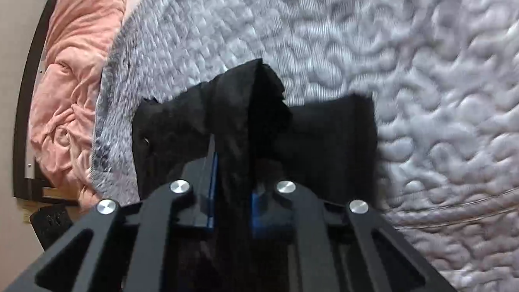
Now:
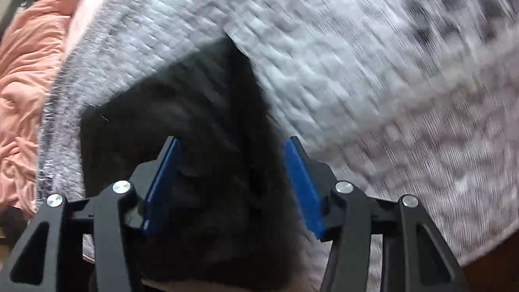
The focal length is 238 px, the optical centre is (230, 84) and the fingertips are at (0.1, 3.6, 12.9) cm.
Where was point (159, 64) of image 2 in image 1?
[241, 49]
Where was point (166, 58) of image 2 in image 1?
[250, 45]
